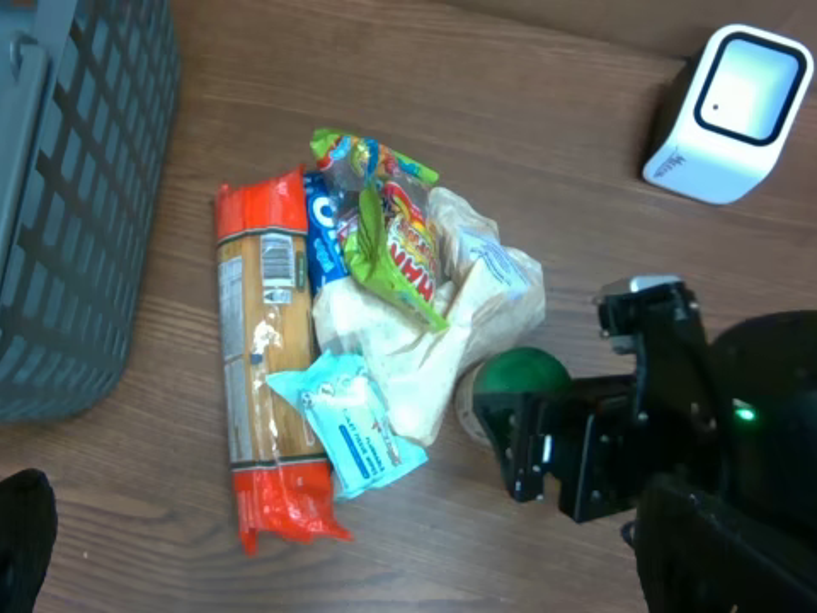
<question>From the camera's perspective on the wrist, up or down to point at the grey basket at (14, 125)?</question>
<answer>Up</answer>
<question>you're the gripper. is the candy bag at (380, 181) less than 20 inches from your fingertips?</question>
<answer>Yes</answer>
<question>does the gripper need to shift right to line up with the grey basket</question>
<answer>No</answer>
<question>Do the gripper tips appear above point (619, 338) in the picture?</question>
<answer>No</answer>
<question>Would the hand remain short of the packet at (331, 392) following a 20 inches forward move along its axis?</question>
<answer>No</answer>
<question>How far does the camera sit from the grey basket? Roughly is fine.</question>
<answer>8 inches</answer>
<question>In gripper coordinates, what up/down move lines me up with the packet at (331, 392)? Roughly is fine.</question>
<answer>6 inches down</answer>
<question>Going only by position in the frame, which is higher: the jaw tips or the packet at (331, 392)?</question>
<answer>The packet at (331, 392)</answer>
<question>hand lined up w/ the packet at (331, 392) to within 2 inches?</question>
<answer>No</answer>
